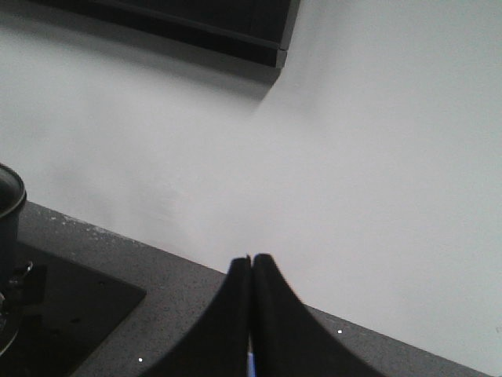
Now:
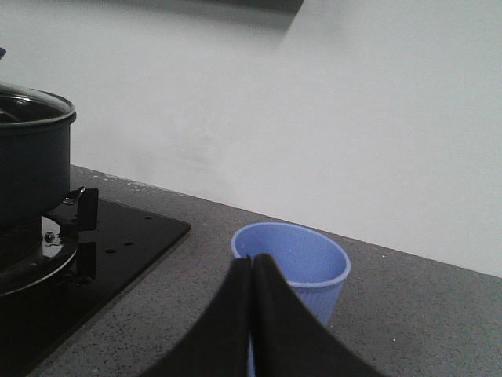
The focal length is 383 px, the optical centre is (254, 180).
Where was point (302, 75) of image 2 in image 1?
[274, 145]
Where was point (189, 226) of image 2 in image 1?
[144, 292]
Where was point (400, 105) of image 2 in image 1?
[368, 188]
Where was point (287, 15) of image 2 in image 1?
[263, 85]
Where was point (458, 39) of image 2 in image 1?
[429, 134]
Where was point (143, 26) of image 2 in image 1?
[114, 74]
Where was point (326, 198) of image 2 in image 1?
[289, 266]
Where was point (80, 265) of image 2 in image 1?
[20, 350]
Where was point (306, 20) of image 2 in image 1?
[281, 94]
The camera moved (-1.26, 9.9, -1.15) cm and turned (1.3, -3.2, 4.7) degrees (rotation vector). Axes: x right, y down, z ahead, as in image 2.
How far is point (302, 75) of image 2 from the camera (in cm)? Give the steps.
Same point in image 1: (274, 145)
Lens distortion: small
Corrected for the turn = (274, 145) rotated by (-1.3, 3.2, -4.7) degrees = (293, 151)
Shift in y = 151 - 75 = 76 px
Pixels from centre = 151 - 180 = -29 px
Depth = (focal length * move down - pixels from centre * move ahead) / shift = (383 * 9.9 - (-29) * (-1.15)) / 76 = (3791.7 - 33.35) / 76 = 3758.35 / 76 = 49.5 cm
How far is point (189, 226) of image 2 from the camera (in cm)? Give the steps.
Same point in image 1: (144, 292)
Lens distortion: small
Corrected for the turn = (144, 292) rotated by (-1.3, 3.2, -4.7) degrees = (176, 308)
Shift in y = 308 - 226 = 82 px
Pixels from centre = 308 - 180 = 128 px
Depth = (focal length * move down - pixels from centre * move ahead) / shift = (383 * 9.9 - 128 * (-1.15)) / 82 = (3791.7 - (-147.2)) / 82 = 3938.9 / 82 = 48.0 cm
